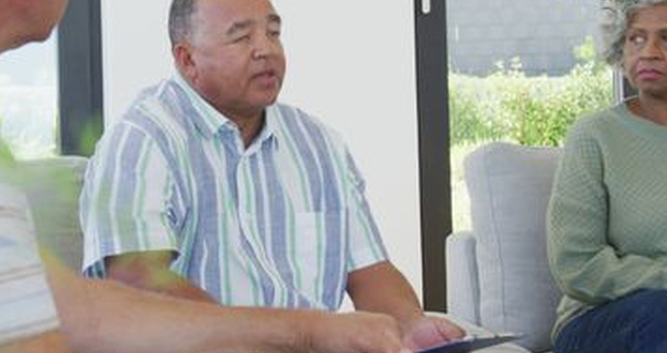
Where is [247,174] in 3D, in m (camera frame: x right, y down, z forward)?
(-0.14, 0.00, 2.39)

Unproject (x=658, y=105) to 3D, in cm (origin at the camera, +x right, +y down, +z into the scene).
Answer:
(68, -15, 305)

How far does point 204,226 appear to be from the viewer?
90.8 inches

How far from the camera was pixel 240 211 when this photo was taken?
2.35 m

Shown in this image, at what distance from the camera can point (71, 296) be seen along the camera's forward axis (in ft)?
3.91

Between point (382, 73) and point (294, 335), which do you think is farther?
point (382, 73)

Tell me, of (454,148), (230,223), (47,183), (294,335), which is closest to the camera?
(47,183)

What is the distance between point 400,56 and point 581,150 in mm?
2291

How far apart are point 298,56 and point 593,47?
1.26 metres

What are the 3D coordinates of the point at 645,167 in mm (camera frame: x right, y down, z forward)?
(621, -19, 2914)

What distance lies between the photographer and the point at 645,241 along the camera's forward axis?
2.85m

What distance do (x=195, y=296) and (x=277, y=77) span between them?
55 centimetres

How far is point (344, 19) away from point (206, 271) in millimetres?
2916

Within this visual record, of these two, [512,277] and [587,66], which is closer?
[512,277]

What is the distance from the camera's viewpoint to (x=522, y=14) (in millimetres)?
5546

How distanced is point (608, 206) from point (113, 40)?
7.98ft

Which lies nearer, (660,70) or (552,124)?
(660,70)

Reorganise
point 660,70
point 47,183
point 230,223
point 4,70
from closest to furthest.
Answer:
point 47,183
point 230,223
point 660,70
point 4,70

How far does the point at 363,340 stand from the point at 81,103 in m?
3.53

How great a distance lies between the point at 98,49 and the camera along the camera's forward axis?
16.3ft

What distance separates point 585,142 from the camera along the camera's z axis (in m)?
2.93

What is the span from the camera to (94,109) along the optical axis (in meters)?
4.77

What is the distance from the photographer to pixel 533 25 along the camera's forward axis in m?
5.57
